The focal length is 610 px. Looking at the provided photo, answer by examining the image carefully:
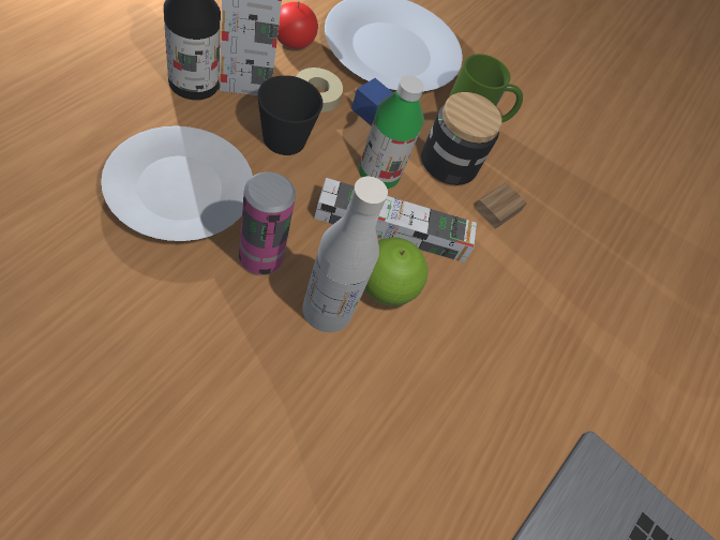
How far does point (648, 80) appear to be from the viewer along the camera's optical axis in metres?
1.109

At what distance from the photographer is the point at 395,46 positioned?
0.997m

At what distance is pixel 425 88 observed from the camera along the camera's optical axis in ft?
3.070

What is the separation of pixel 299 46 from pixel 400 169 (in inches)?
10.69

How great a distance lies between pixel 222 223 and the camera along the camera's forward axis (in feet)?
2.429

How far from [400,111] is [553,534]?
0.502 meters

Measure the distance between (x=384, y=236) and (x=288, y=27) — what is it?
35.6 centimetres

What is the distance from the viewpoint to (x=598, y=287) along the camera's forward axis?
2.732ft

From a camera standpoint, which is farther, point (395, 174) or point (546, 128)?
point (546, 128)

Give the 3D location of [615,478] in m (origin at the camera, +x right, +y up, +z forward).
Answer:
(0.288, -0.235, 0.681)

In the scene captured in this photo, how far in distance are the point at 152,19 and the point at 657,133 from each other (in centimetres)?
83.9

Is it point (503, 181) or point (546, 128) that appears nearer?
point (503, 181)

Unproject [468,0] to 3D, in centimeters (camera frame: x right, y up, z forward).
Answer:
(20.0, 49.5, 111.6)

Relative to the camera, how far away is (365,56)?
0.969 metres

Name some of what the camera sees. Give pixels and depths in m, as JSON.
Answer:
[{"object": "bottle", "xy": [345, 259], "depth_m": 0.588}, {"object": "box", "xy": [405, 222], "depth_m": 0.771}, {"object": "plate", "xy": [393, 42], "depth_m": 1.002}, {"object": "block", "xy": [500, 205], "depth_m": 0.842}]

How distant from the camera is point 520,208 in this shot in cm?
85.2

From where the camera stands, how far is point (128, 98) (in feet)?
2.718

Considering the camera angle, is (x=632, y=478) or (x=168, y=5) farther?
(x=168, y=5)
